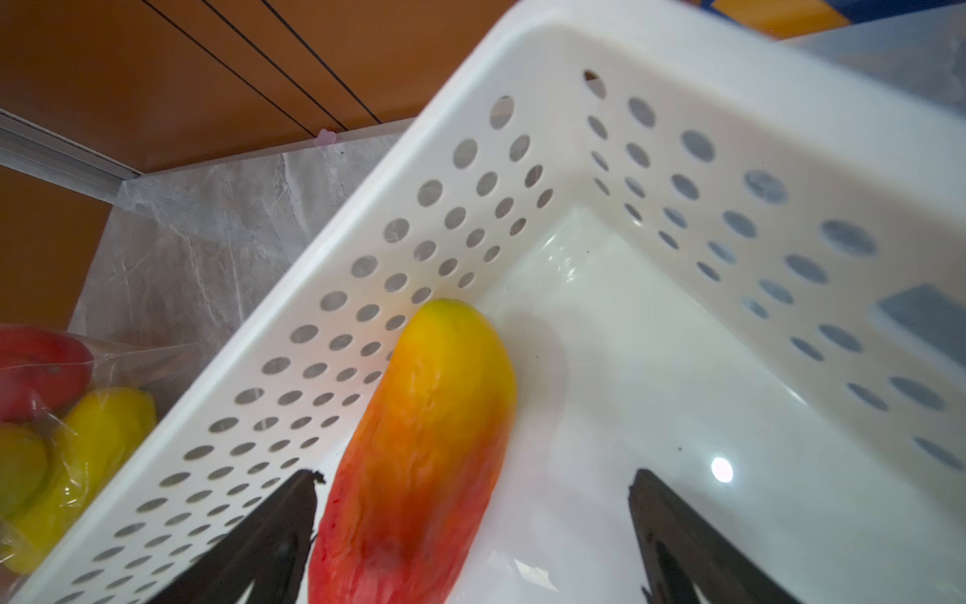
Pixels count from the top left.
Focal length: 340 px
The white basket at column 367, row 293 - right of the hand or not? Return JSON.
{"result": false}

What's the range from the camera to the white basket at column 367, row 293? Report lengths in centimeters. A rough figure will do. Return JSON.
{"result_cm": 11}

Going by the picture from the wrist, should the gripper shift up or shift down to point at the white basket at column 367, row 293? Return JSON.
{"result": "up"}

